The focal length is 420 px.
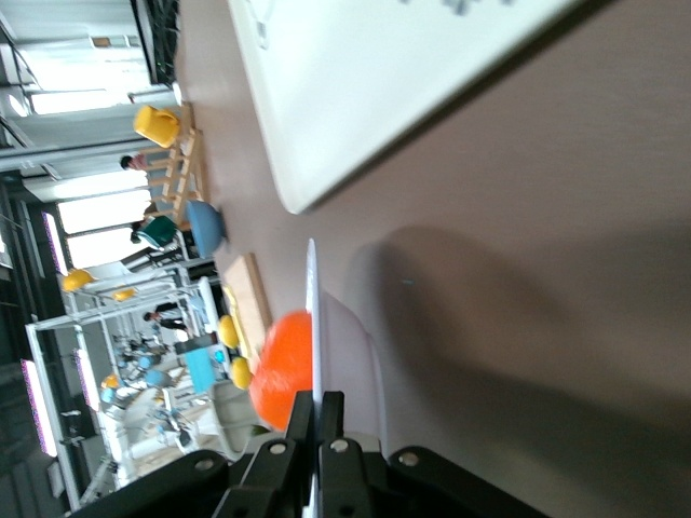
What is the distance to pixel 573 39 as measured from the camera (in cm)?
12.8

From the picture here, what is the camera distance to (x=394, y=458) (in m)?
0.111

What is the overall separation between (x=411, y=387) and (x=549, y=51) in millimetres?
214

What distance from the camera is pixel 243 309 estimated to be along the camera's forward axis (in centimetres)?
83.8

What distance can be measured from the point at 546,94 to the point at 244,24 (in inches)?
14.16

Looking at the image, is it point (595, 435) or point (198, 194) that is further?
point (198, 194)

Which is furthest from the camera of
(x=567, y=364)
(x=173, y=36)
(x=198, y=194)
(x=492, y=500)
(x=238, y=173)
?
(x=198, y=194)

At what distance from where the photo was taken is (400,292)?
10.47 inches

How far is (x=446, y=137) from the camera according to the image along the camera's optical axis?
0.192 metres

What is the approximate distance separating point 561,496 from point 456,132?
6.51 inches

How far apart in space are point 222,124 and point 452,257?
0.569 meters

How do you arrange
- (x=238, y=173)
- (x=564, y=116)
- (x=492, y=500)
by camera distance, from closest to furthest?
(x=492, y=500), (x=564, y=116), (x=238, y=173)

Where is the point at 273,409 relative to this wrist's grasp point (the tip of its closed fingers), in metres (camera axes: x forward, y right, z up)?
(0.061, -0.029, -0.020)

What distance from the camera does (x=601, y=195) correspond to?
13.2 cm

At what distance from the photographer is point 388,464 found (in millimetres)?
112

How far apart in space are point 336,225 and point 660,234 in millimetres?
240

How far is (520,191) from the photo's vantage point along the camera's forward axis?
0.161 m

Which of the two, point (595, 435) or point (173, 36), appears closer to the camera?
point (595, 435)

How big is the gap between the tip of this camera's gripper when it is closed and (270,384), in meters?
0.072

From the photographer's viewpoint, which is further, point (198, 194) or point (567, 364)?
point (198, 194)

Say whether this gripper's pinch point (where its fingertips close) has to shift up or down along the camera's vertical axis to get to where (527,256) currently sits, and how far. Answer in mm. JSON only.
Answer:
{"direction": "up", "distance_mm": 62}

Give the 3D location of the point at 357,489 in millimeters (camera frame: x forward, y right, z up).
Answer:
(92, 2, -51)

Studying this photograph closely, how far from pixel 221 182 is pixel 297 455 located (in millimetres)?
751

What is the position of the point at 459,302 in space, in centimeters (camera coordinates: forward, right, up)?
(21.3, 5.7, -2.1)

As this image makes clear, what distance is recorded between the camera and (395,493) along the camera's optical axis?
0.106m

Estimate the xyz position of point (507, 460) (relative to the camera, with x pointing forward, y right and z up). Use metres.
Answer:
(0.205, 0.079, -0.099)

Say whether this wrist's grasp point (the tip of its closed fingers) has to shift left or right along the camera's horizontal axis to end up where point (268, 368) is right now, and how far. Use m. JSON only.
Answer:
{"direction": "left", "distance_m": 0.034}
